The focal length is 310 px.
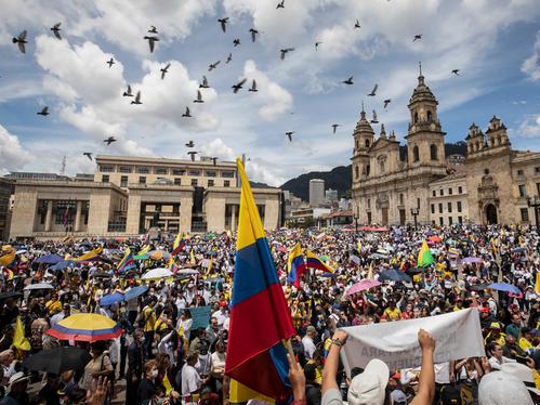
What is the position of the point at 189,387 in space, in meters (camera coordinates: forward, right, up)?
(5.28, -1.30, -3.07)

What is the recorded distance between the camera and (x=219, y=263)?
2135 centimetres

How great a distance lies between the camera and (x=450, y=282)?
41.9ft

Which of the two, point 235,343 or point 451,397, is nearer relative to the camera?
point 235,343

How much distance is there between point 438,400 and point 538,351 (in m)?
2.21

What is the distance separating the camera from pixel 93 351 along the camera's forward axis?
5665 millimetres

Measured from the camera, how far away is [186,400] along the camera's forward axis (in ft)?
17.2

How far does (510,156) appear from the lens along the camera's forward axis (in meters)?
44.4

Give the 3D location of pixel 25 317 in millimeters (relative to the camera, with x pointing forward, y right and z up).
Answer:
(9153, -6611, -3160)

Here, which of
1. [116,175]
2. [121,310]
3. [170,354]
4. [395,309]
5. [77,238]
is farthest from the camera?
[116,175]

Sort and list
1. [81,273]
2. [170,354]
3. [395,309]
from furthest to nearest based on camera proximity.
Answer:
[81,273] > [395,309] > [170,354]

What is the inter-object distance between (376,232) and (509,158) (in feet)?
84.1

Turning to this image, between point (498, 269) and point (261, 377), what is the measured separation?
62.0 feet

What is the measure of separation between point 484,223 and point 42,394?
56.0 meters

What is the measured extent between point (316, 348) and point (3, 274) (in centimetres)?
1521

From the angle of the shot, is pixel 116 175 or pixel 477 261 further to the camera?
pixel 116 175

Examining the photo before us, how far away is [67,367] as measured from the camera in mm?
4788

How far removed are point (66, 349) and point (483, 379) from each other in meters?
5.74

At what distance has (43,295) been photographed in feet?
47.7

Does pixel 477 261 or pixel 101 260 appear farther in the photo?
pixel 101 260

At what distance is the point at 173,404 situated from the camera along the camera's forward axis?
5.13 m

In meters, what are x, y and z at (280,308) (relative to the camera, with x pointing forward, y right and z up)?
(3.11, 0.12, -1.06)

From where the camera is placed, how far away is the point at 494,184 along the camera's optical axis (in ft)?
151
